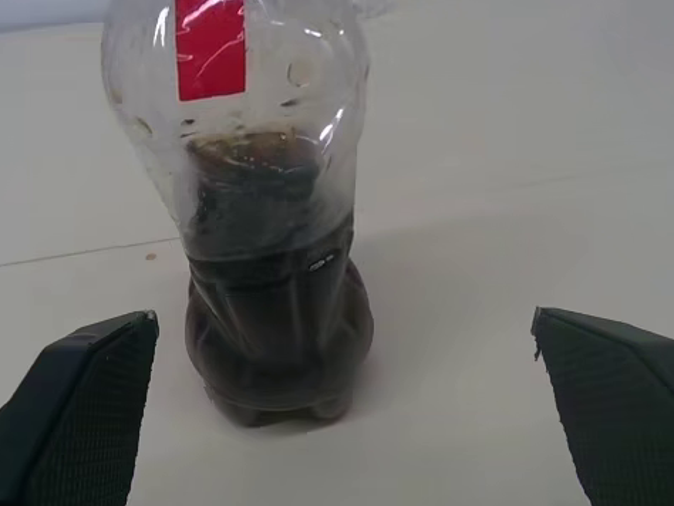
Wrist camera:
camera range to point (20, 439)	59 mm.
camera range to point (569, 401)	92 mm.
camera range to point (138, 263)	241 mm.
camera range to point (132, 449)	83 mm.
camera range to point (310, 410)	175 mm.
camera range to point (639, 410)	74 mm.
